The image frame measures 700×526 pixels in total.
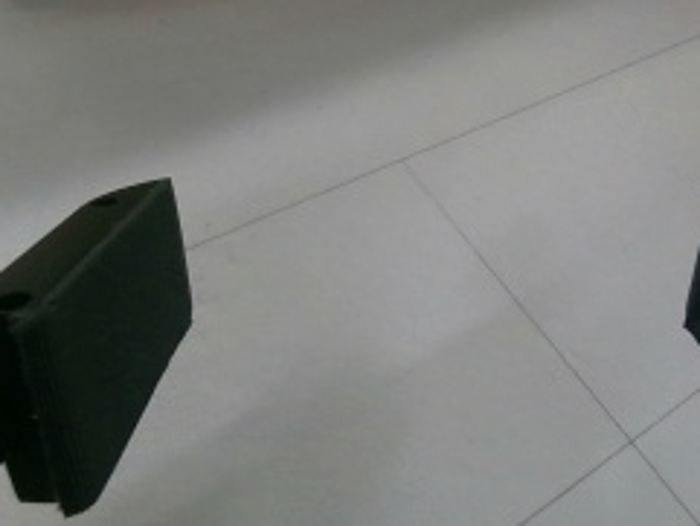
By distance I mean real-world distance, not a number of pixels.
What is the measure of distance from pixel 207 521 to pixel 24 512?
0.033m

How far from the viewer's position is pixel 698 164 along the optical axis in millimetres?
182

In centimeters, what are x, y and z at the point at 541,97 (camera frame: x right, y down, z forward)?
(6.0, -5.2, 19.3)

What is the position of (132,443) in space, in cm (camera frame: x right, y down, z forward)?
(-4.2, 3.5, 12.6)

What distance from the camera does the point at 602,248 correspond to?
0.531 ft

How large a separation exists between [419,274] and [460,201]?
0.088 feet

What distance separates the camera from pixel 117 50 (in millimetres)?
189

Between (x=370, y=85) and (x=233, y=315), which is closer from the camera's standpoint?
(x=233, y=315)

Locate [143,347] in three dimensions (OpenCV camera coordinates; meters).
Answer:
(-0.028, 0.012, 0.088)

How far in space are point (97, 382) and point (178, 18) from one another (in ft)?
0.507

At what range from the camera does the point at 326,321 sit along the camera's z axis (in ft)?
0.473

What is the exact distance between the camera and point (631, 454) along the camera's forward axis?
131mm

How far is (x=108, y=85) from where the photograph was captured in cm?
18.1

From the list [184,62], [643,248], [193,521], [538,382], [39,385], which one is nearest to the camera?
[39,385]

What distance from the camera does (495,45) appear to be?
0.206 metres

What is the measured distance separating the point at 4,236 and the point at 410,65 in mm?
122

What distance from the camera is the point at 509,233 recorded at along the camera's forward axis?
162 mm

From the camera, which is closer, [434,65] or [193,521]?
[193,521]

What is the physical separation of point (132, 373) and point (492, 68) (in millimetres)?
156

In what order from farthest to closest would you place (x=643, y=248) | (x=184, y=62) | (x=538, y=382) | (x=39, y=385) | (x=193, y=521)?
(x=184, y=62) → (x=643, y=248) → (x=538, y=382) → (x=193, y=521) → (x=39, y=385)

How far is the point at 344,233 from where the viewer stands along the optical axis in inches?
6.23

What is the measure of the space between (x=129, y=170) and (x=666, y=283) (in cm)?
14.1

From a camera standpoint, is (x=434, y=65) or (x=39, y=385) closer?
(x=39, y=385)
